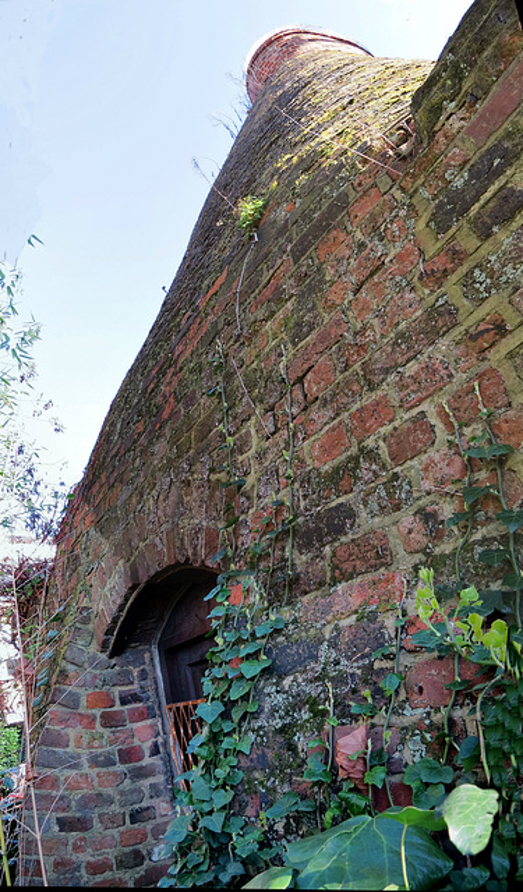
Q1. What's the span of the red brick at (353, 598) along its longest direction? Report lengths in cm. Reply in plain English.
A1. The object referred to as the red brick at (353, 598) is roughly 23 centimetres long.

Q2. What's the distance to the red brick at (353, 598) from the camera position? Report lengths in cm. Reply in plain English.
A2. In camera coordinates, the red brick at (353, 598) has a depth of 138 centimetres.

